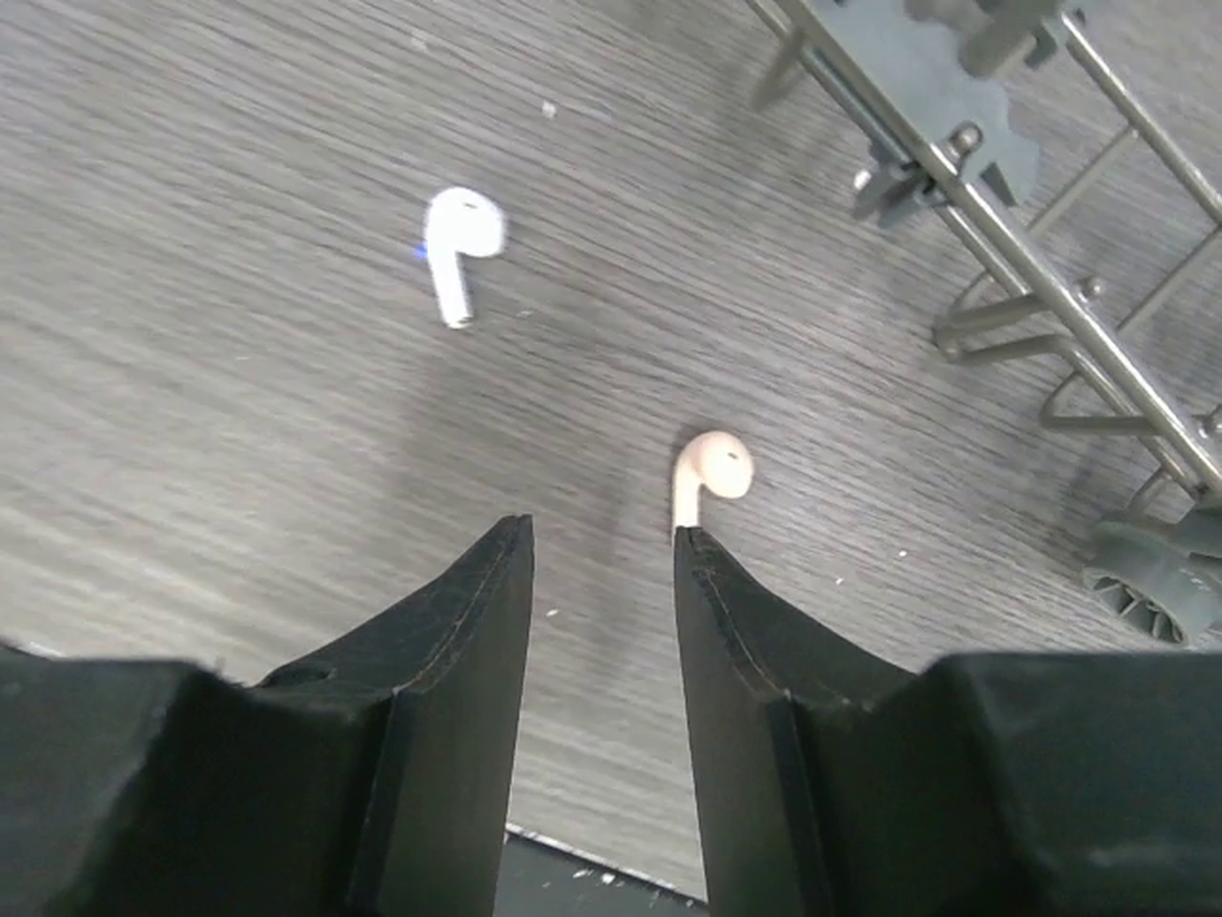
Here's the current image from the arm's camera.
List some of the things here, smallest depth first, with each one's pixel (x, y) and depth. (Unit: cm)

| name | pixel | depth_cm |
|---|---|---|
| gray metal dish rack | [928, 98] | 10.4 |
| white wireless earbud | [459, 222] | 17.1 |
| white wireless earbud | [718, 463] | 17.8 |

